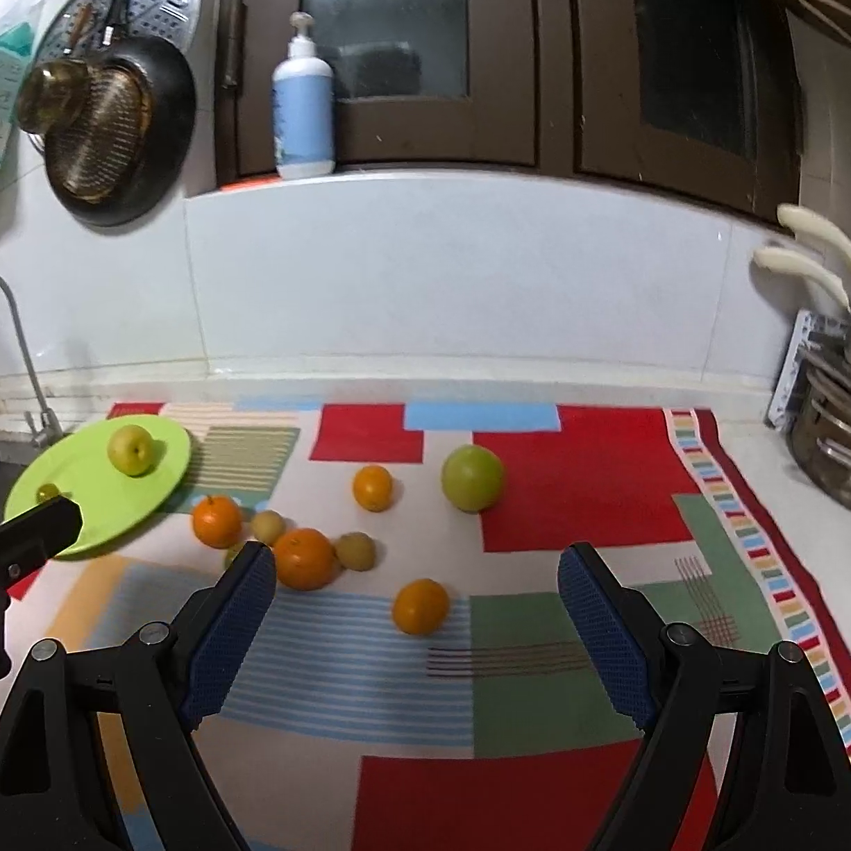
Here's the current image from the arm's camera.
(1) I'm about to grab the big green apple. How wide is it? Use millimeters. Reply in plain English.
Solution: About 50 mm across.
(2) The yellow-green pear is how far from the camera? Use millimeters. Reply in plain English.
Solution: 331 mm, roughly.
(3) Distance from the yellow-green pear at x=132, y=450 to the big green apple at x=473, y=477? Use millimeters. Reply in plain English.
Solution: ~305 mm
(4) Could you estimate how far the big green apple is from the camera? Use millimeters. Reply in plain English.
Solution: Close to 308 mm.
